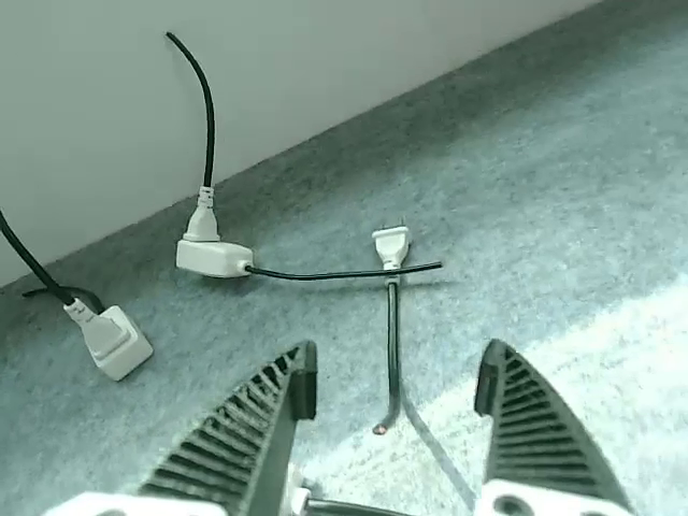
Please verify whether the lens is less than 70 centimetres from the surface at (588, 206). Yes.
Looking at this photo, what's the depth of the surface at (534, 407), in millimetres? 95 millimetres.
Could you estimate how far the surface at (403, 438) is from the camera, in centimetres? 22.2 centimetres.
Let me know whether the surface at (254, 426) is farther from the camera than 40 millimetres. Yes.
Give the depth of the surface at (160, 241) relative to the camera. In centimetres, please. 39.8 centimetres.
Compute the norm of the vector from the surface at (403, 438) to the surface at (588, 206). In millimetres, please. 168 millimetres.
